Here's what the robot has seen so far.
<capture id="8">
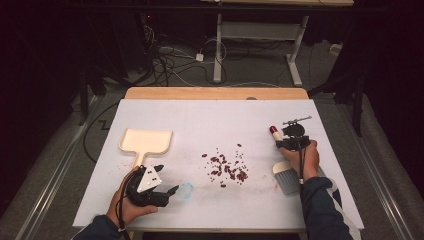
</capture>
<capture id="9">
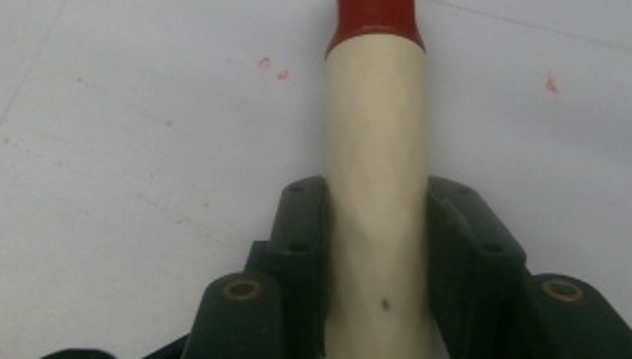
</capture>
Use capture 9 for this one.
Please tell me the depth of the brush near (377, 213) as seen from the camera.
86 mm
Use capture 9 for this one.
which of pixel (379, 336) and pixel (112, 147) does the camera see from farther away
Pixel (112, 147)
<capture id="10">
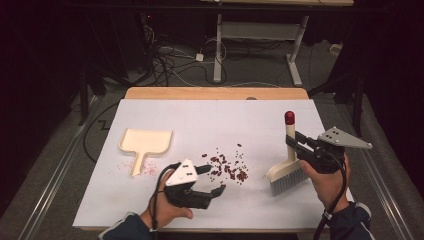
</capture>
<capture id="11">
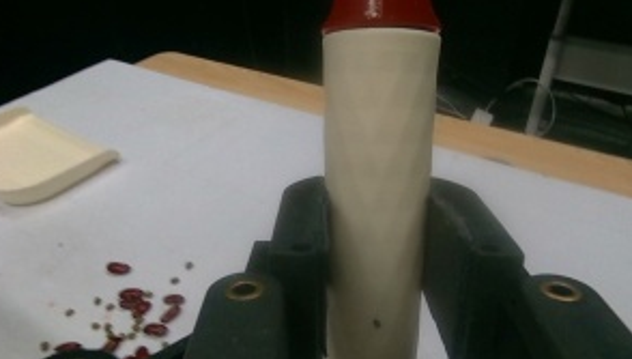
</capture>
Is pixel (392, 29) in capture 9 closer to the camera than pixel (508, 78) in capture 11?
Yes
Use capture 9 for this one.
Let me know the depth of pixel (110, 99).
127 mm
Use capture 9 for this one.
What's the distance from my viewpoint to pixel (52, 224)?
116 mm
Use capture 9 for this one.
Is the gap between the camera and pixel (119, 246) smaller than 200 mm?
Yes
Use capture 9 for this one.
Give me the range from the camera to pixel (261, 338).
62 mm
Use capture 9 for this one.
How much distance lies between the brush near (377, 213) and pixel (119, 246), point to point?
66 mm
